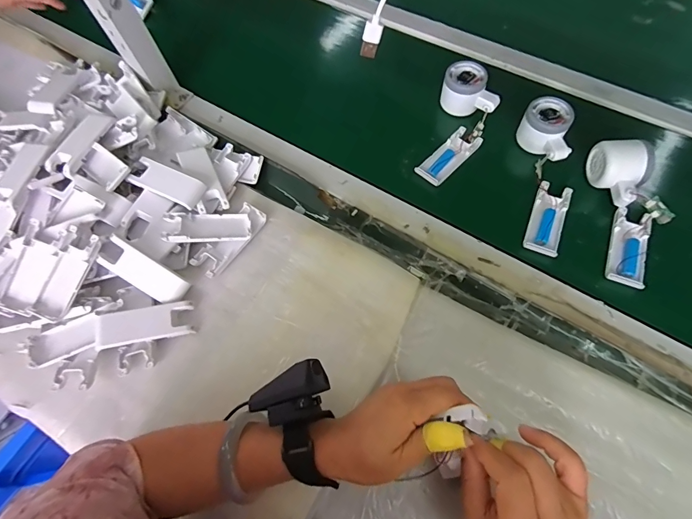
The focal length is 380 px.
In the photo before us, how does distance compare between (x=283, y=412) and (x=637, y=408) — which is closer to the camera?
(x=283, y=412)

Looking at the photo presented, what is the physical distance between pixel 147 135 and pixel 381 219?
0.34 meters

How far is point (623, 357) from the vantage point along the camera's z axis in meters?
0.40

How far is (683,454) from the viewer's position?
0.35 meters

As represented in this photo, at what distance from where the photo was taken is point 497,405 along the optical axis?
1.283 ft

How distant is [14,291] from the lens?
438mm

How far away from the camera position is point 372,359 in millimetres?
412

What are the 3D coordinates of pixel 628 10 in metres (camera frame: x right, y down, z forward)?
(0.487, -0.428, 0.647)

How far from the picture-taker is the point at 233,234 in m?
0.48

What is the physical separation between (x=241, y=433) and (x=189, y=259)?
234mm

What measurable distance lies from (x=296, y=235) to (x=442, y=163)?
0.22m

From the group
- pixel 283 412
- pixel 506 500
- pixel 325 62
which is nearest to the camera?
pixel 506 500

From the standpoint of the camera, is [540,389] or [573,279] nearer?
[540,389]

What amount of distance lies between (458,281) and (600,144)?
0.843 ft

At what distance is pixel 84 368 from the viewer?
0.42 metres

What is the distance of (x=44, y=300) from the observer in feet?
1.42

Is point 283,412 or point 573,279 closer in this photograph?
point 283,412

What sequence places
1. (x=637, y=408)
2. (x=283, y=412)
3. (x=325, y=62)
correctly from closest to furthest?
(x=283, y=412) → (x=637, y=408) → (x=325, y=62)

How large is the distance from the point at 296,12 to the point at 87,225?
55.2cm

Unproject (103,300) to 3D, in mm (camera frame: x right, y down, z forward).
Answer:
(-284, 48, 450)

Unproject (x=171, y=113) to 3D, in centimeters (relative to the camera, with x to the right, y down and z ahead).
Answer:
(-25.8, -21.6, 56.6)

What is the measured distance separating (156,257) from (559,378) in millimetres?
474

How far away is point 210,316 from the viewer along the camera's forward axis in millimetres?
450
